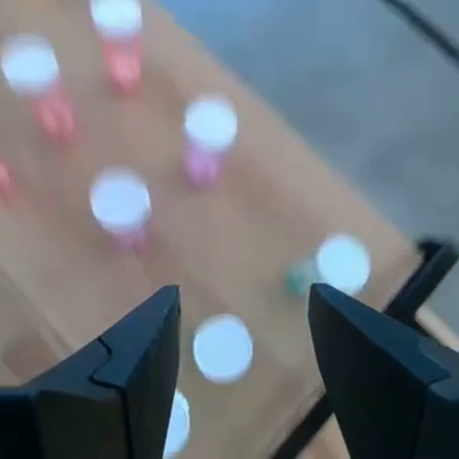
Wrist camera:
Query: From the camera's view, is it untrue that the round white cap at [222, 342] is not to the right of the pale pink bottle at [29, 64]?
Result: yes
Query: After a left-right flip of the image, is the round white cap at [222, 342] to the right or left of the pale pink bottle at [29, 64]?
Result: left
